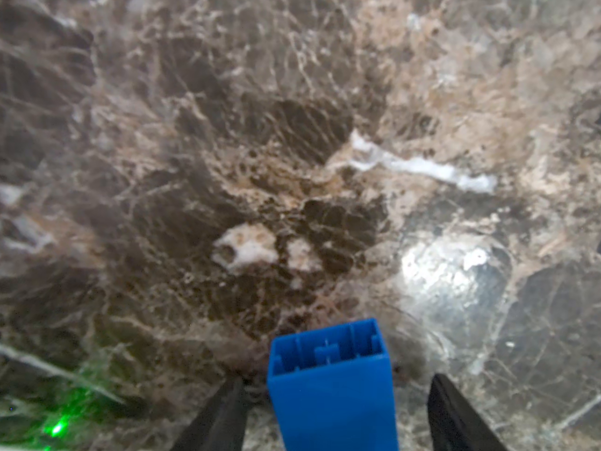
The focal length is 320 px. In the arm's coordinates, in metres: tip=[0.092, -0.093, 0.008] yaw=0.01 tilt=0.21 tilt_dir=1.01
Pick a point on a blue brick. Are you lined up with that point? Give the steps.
Blue brick: pixel (333, 410)
Going straight down, the gripper lands at: (333, 394)
Gap right in the image ≈ -0.001 m
Gap up in the image ≈ 0.006 m, after correcting for the viewing angle (in raw pixels, the point is below the landing spot)
Image right, in the arm's axes = (cos(yaw), sin(yaw)) = (cos(0.01), sin(0.01)) = (1.000, 0.010)
Image up, in the arm's axes = (-sin(yaw), cos(yaw)) = (-0.010, 1.000)
Move = gap right * image right + gap up * image up = -0.001 * (1.000, 0.010) + 0.006 * (-0.010, 1.000) = (-0.001, 0.006) m
Target = tip + move = (0.092, -0.093) + (-0.001, 0.006) = (0.091, -0.087) m
Length of the move = sqrt((-0.001)^2 + 0.006^2) = 0.006 m
Lined up (within 0.02 m)? 0.006 < 0.02, so yes
